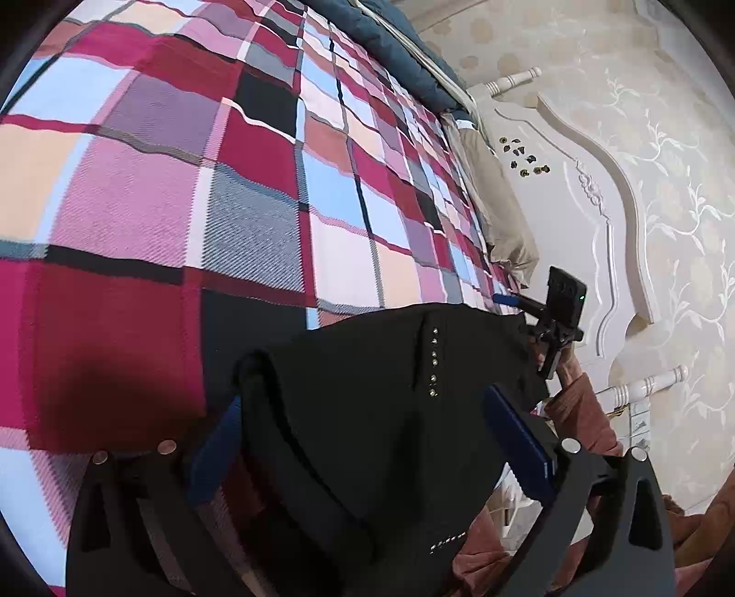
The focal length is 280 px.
1. How much more depth does the spot at column 247, row 153 have than the spot at column 173, row 350?
Compared with the spot at column 173, row 350, the spot at column 247, row 153 is farther from the lens by 5.2 cm.
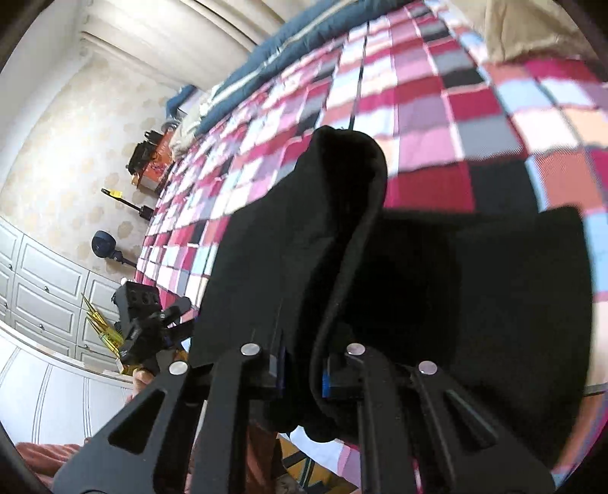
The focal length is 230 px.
2. How much more depth does the spot at column 105, row 262 have than the spot at column 387, row 432?
Compared with the spot at column 387, row 432, the spot at column 105, row 262 is farther from the lens by 148.8 cm.
